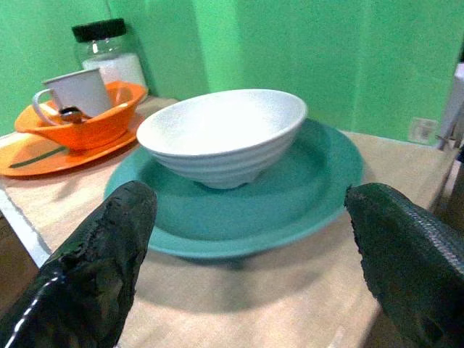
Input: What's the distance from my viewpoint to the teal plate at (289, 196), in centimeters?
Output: It's 23.8 centimeters away.
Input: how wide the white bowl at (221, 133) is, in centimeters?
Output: 11.9 centimeters or so.
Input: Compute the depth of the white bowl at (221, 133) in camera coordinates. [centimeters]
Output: It's 32.5 centimeters away.
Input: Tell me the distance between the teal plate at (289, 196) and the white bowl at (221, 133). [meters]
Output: I get 0.121 meters.
